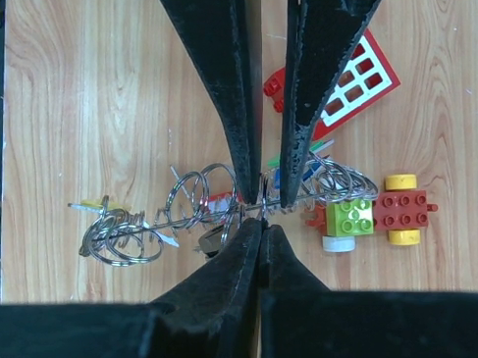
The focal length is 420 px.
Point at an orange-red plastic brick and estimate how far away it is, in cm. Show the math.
Pixel: (403, 208)
Opposite edges: (403, 191), (406, 229)
Span in pixels = √((406 − 403)² + (229 − 191)²) = 38 px
Real span ≈ 3.1 cm
Distance = focal length × real span / span in pixels = 420 × 3.1 / 38 = 34.3 cm
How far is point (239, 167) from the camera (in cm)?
12.5
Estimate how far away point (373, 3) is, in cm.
8.3
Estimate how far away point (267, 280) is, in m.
0.093
